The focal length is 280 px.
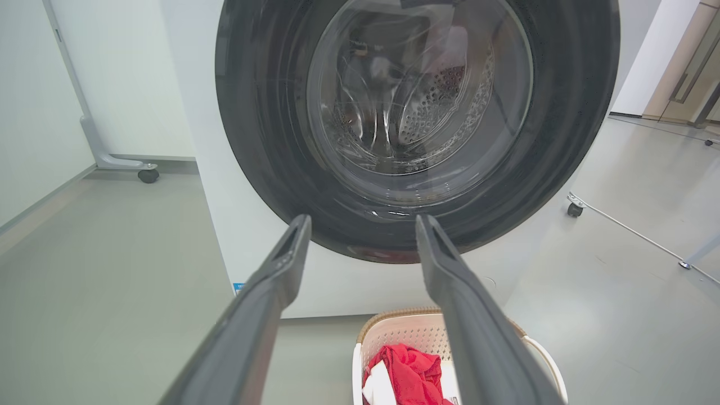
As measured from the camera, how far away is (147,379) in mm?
478

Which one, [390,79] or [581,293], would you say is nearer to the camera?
[390,79]

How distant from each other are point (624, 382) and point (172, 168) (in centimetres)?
156.8

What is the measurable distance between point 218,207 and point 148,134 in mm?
944

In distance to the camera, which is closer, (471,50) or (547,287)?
(471,50)

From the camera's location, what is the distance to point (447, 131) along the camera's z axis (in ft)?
1.376

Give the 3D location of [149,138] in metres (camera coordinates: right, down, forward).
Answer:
(-0.836, -0.307, 1.063)

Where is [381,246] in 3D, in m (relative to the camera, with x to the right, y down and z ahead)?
(0.034, 0.050, 0.441)

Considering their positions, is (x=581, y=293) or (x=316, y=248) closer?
(x=316, y=248)

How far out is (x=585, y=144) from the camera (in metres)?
0.380

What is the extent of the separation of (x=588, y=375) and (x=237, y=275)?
0.759 metres

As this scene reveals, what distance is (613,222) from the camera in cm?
112.9

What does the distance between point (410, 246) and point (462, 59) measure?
0.909ft

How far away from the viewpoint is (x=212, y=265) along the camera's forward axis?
2.349 feet

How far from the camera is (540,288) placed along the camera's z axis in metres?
0.764

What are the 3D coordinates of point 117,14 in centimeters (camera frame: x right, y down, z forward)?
(-76.8, -63.7, 81.2)

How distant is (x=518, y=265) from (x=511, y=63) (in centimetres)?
38.9

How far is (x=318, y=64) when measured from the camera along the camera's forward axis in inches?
12.95

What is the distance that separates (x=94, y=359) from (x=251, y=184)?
493 mm

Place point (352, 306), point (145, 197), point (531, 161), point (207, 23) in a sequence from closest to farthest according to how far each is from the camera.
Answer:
point (207, 23), point (531, 161), point (352, 306), point (145, 197)

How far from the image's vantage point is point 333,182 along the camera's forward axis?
0.407m

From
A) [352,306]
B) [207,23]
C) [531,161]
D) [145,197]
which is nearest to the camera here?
[207,23]

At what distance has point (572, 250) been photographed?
3.064ft
